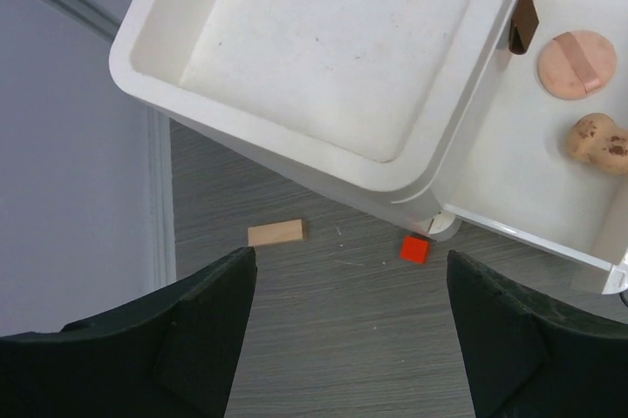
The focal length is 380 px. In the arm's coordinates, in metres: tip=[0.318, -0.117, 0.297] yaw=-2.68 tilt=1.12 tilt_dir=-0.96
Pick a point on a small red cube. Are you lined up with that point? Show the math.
Small red cube: pixel (414, 252)
Spot straight below the gripper: (428, 282)
Gap right in the image ~ -0.010 m
Gap up in the image ~ 0.031 m
Image right, in the arm's axes = (cos(yaw), sin(yaw)) = (cos(-2.68), sin(-2.68)) = (-0.895, -0.445)
Image up, in the arm's axes = (-sin(yaw), cos(yaw)) = (0.445, -0.895)
Move = gap right * image right + gap up * image up = -0.010 * (-0.895, -0.445) + 0.031 * (0.445, -0.895) = (0.023, -0.023) m
Goal = tip + move = (0.318, -0.117) + (0.023, -0.023) = (0.341, -0.140) m
Distance to move = sqrt(0.023**2 + (-0.023)**2) = 0.033 m
Lined up (within 0.02 m)? 0.033 >= 0.02, so no
